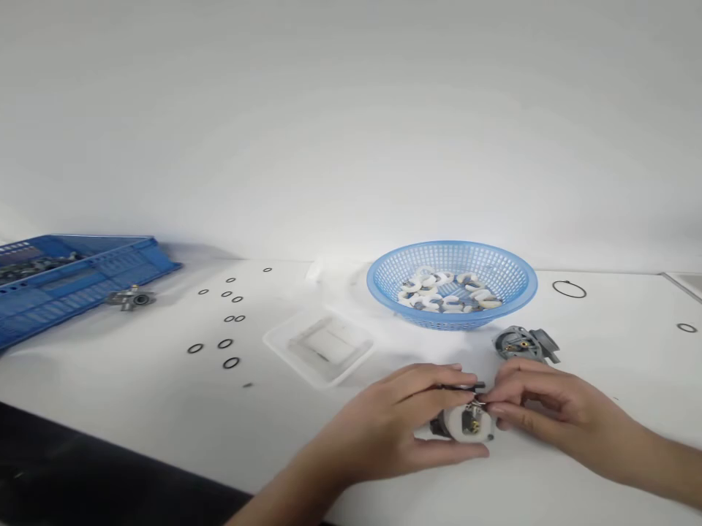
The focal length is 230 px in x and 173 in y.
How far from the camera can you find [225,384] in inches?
14.96

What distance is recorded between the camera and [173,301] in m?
0.67

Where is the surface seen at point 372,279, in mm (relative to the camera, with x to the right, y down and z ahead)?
(40, 39, 405)

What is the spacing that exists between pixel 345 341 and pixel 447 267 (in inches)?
11.61

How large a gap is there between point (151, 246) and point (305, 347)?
0.67m

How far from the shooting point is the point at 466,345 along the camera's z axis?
332 mm

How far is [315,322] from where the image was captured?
44.8cm

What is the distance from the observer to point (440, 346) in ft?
1.12

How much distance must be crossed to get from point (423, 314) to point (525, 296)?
0.15 metres

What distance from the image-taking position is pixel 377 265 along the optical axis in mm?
446

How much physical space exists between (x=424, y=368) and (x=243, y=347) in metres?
0.35

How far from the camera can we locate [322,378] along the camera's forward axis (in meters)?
0.33

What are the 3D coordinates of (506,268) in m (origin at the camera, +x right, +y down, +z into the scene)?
(0.292, 0.015, 0.388)

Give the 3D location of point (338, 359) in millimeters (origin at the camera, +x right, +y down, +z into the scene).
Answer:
(-17, 198, 370)

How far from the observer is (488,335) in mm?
338

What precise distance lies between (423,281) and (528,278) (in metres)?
0.20

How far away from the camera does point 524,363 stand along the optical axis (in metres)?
0.22

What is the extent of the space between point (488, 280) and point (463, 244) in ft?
0.37
